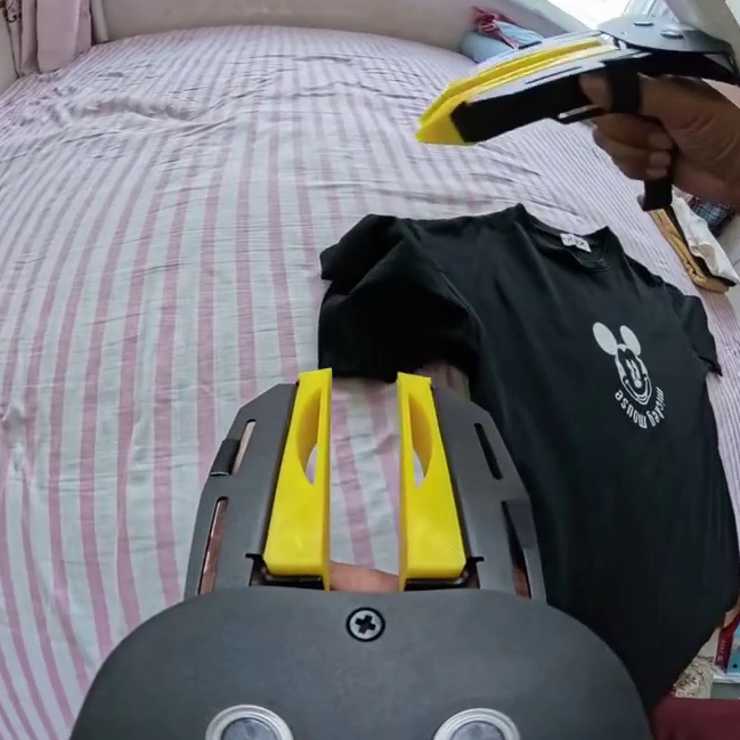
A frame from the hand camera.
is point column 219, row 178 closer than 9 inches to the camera no
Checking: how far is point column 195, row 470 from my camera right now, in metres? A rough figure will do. 0.25 metres
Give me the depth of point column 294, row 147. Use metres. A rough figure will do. 0.47 metres
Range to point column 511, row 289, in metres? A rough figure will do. 0.43 metres
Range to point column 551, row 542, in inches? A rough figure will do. 11 inches
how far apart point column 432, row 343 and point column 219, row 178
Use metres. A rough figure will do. 0.39 metres
